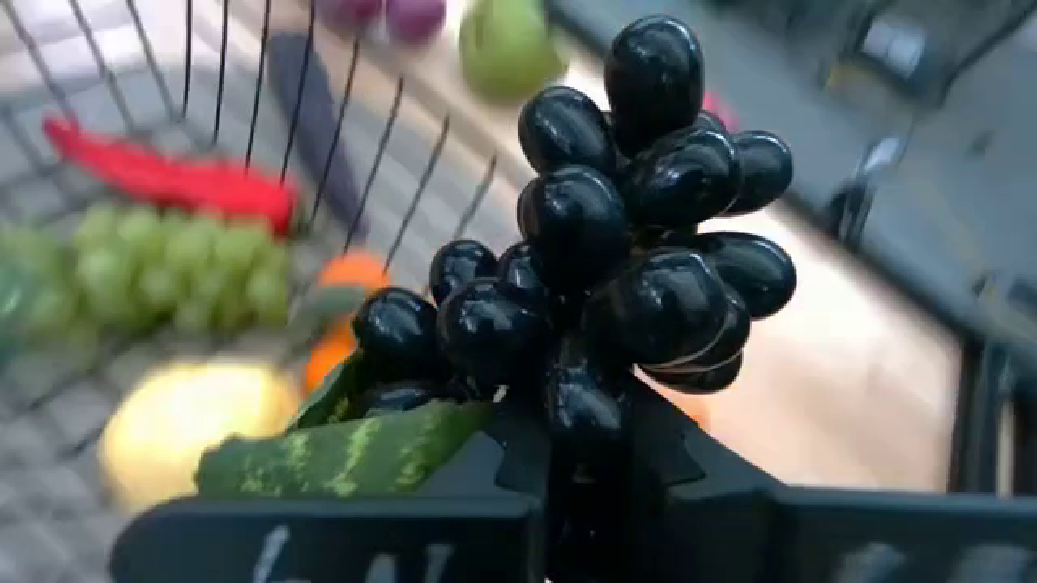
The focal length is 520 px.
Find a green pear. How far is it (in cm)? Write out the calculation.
Pixel: (512, 62)
Edges: (462, 68), (549, 28)
Size in the image = sqrt((549 - 462)**2 + (68 - 28)**2) = 96 px
Physical size ~ 7.4 cm
Distance = focal length * physical size / size in the image = 520 * 7.4 / 96 = 40.1 cm
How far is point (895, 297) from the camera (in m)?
0.495
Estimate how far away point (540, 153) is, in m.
0.102
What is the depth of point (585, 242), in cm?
8.7
